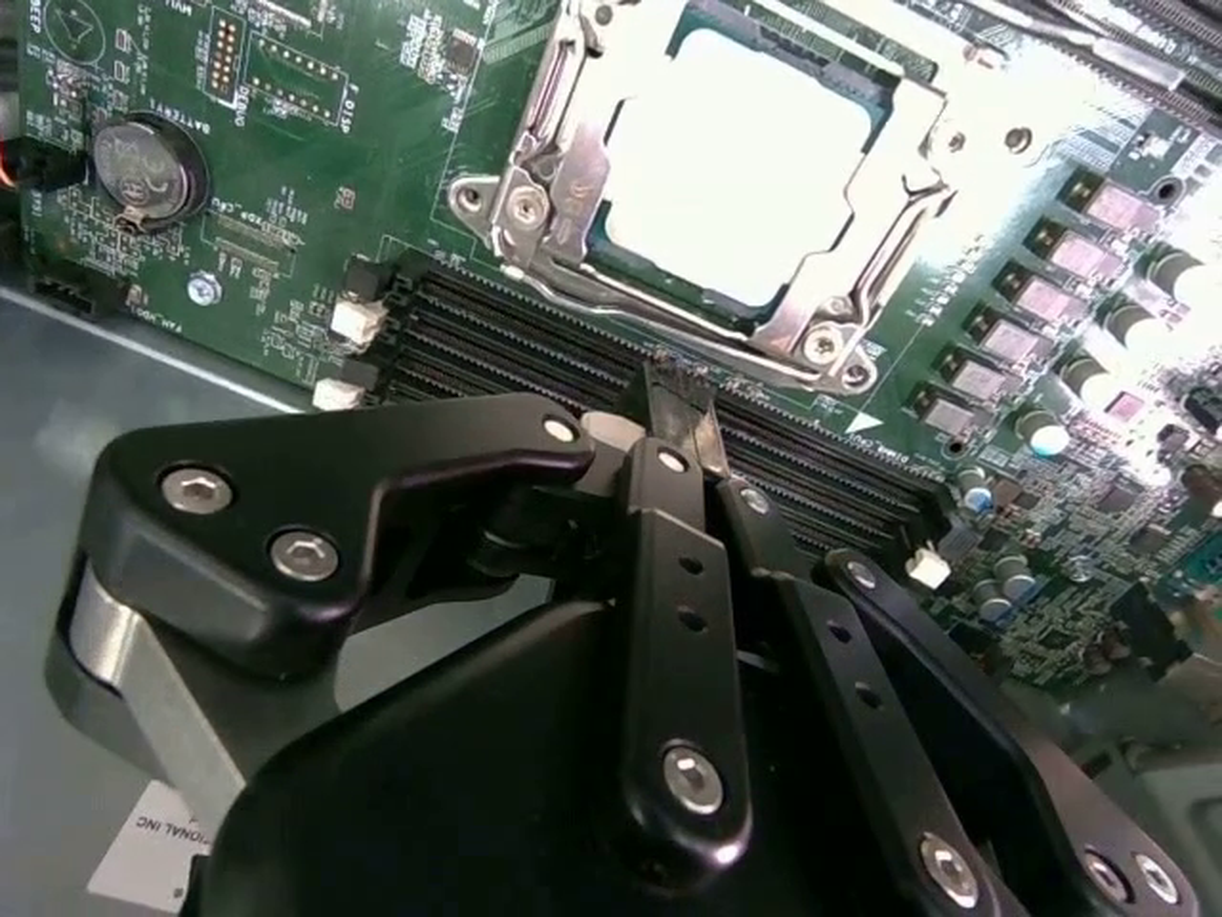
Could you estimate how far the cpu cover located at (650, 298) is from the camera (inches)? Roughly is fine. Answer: 6
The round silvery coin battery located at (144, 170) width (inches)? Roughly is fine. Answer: 1
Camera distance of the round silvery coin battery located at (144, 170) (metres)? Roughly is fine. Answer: 0.16
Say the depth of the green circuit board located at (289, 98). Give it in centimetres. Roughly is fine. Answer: 15
